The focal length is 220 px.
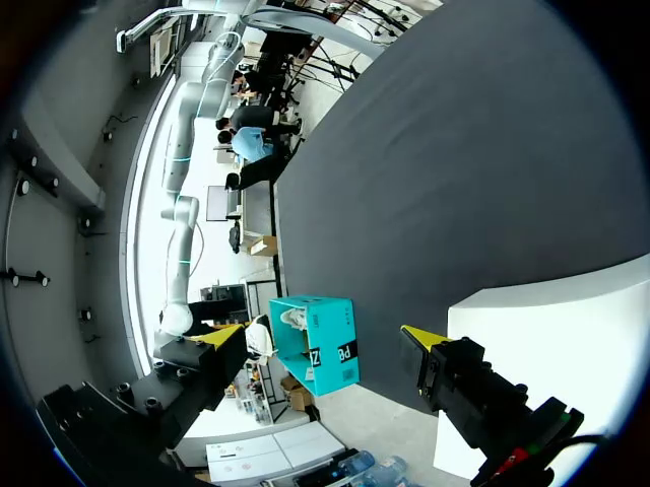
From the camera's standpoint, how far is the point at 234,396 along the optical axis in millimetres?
2732

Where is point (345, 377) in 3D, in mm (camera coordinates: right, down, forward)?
(70, 400, 574)

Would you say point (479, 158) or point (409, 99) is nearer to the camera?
point (479, 158)

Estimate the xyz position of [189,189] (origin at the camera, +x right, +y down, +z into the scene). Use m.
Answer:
(-2.253, -1.003, 3.016)

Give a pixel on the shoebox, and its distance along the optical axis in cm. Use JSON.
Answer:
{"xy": [317, 350], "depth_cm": 54.8}

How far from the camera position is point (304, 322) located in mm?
735

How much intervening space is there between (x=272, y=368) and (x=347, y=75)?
428.6 centimetres

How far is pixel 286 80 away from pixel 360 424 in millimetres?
5593

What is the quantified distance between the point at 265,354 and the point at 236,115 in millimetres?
2938

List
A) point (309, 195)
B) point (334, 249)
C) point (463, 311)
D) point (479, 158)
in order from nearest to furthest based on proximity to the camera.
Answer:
point (463, 311) → point (479, 158) → point (334, 249) → point (309, 195)

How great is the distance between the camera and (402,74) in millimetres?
382

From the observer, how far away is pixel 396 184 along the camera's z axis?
0.46 m

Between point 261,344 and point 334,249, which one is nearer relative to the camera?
point 261,344

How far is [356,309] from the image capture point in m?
0.61

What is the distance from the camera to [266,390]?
309.6 centimetres

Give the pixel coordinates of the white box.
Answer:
(569, 346)

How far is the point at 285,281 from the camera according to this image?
45.50 inches

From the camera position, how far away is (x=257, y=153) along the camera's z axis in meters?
2.32

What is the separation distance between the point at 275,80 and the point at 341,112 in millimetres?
3292
